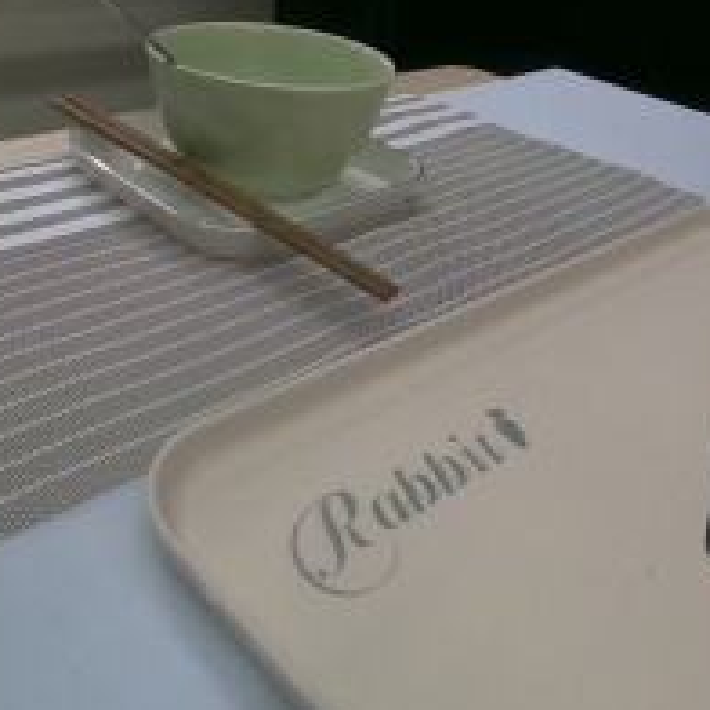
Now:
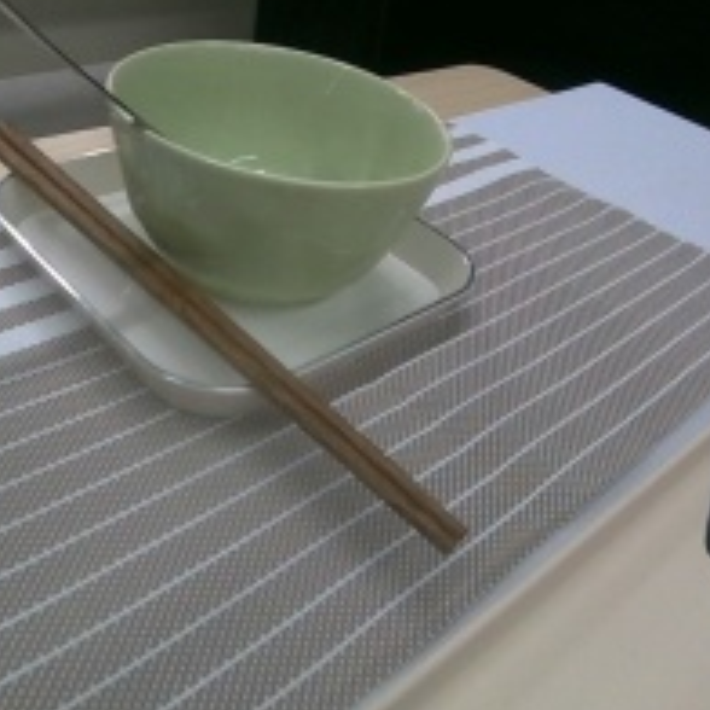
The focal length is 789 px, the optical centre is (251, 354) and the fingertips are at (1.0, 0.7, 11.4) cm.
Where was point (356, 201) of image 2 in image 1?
[326, 101]
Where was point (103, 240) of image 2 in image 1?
[147, 154]
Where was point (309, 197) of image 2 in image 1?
[293, 99]
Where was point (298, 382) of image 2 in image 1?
[285, 220]
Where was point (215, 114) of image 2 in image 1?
[231, 64]
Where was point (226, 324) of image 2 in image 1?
[236, 193]
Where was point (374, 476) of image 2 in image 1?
[336, 264]
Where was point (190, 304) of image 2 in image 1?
[210, 184]
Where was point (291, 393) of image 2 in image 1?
[279, 224]
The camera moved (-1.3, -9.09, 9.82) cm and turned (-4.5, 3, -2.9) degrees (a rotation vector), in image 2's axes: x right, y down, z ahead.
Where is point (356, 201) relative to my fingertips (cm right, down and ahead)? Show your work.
Same point in image 1: (326, 101)
Lens distortion: small
With the camera's turn undone = (326, 101) rotated by (4.5, -3, 2.9) degrees = (301, 35)
Parallax in y = 35 - 201 = -166 px
Pixels from centre = 35 - 354 = -319 px
Depth = (focal length * move down - pixels from centre * move ahead) / parallax = (789 * (-9.09) - (-319) * 9.82) / (-166) = (-7172.01 - (-3132.58)) / (-166) = -4039.43 / (-166) = 24.3 cm
Right of the camera = (x - centre x) * depth / focal length = (356 - 251) * 24.3 / 789 = 3.2 cm
Down from the camera = (y - centre y) * depth / focal length = (201 - 354) * 24.3 / 789 = -4.7 cm
Offset = (right, down, depth) - fingertips = (3.2, -4.7, 24.3) - (1.0, 0.7, 11.4) = (2.2, -5.4, 12.9) cm
Would the fingertips close on that exact spot? no
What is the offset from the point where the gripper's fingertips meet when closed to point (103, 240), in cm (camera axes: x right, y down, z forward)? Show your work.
Same point in image 1: (147, 154)
Lens distortion: small
With the camera's turn undone = (147, 154) rotated by (4.5, -3, 2.9) degrees = (114, 78)
Parallax in y = 78 - 240 = -162 px
Pixels from centre = 78 - 354 = -276 px
Depth = (focal length * move down - pixels from centre * move ahead) / parallax = (789 * (-9.09) - (-276) * 9.82) / (-162) = (-7172.01 - (-2710.32)) / (-162) = -4461.69 / (-162) = 27.5 cm
Right of the camera = (x - centre x) * depth / focal length = (103 - 251) * 27.5 / 789 = -5.2 cm
Down from the camera = (y - centre y) * depth / focal length = (240 - 354) * 27.5 / 789 = -4.0 cm
Offset = (right, down, depth) - fingertips = (-5.2, -4.0, 27.5) - (1.0, 0.7, 11.4) = (-6.2, -4.7, 16.1) cm
Would the fingertips close on that exact spot? no
